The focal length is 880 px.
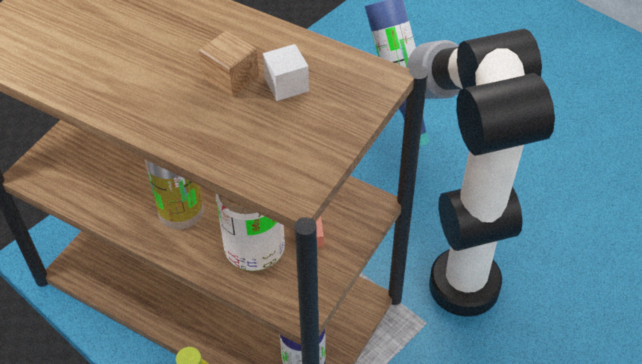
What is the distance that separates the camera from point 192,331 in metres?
1.250

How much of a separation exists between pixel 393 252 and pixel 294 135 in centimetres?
36.2

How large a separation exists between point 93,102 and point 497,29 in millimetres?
971

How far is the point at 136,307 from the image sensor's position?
127.6 centimetres

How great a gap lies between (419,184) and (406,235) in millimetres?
290

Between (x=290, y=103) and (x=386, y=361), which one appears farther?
(x=386, y=361)

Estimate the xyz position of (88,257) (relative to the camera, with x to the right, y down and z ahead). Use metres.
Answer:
(-0.351, 0.114, 1.332)

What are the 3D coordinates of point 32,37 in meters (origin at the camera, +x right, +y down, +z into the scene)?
(-0.322, -0.161, 0.985)

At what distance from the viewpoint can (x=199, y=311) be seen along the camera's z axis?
127.1 centimetres

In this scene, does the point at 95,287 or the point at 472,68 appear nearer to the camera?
the point at 472,68

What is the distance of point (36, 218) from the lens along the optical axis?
2.325 m

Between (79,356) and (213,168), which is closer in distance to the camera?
(213,168)

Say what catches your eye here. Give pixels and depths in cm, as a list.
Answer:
- cube (285, 72): 89.4 cm
- block (229, 63): 89.6 cm

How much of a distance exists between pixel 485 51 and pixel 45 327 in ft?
4.646

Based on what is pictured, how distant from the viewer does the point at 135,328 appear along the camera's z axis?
125.8 cm

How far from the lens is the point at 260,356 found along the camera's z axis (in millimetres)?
1224

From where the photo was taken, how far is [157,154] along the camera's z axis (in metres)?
0.874

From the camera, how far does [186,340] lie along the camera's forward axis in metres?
1.241
